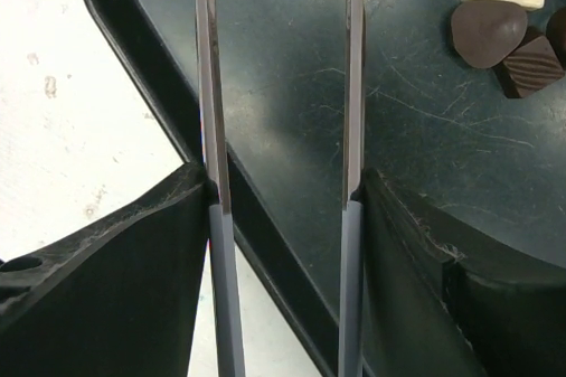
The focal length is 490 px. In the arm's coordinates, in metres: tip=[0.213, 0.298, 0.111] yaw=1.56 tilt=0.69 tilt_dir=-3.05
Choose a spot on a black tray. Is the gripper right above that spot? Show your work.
Black tray: at (493, 152)
Where the gripper would land: (302, 114)
Offset right in the picture ≈ 0.097 m
Offset up in the picture ≈ -0.018 m
Picture right, in the arm's axes = (cos(yaw), sin(yaw)) = (cos(1.56), sin(1.56)) = (0.011, 1.000)
Picture up, in the arm's axes = (-sin(yaw), cos(yaw)) = (-1.000, 0.011)
Move = offset right × picture right + offset up × picture up = 0.097 × (0.011, 1.000) + (-0.018) × (-1.000, 0.011) = (0.019, 0.097) m
Goal = tip + move = (0.213, 0.298) + (0.019, 0.097) = (0.232, 0.395) m
Length of the move = √(0.019² + 0.097²) = 0.099 m
Lined up (within 0.02 m)? 0.099 ≥ 0.02, so no
